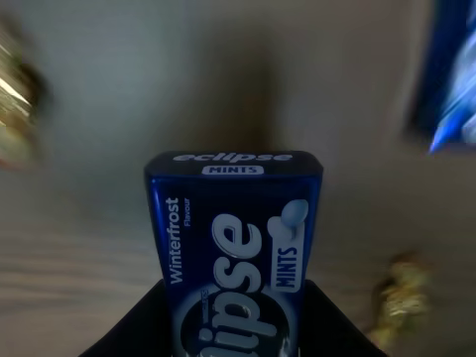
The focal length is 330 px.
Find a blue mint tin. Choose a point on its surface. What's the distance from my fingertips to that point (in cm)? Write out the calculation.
Where the fingertips would meet: at (243, 281), depth ≈ 9.9 cm
Blue mint tin: at (234, 199), depth ≈ 6.0 cm
Forward = object depth − fingertip depth = 6.0 − 9.9 = -3.9 cm
Right of the fingertips ≈ -0.2 cm
Down from the fingertips ≈ -2.7 cm
Total distance = √(forward² + right² + down²) = √((-3.9)² + (-0.2)² + (-2.7)²) = 4.7 cm
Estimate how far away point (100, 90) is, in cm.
13.9
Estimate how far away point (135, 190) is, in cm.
15.3
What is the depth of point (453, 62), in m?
0.126
